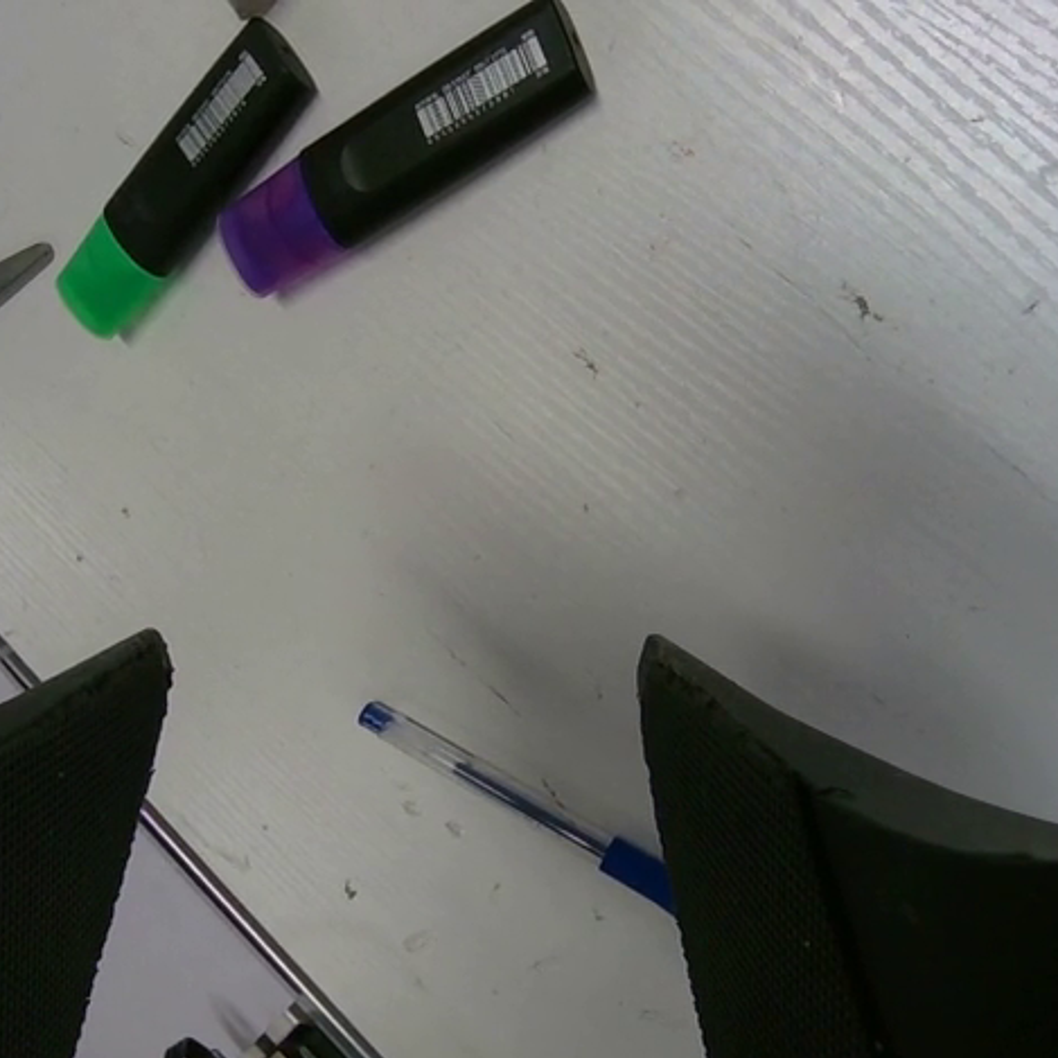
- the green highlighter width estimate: 3 cm
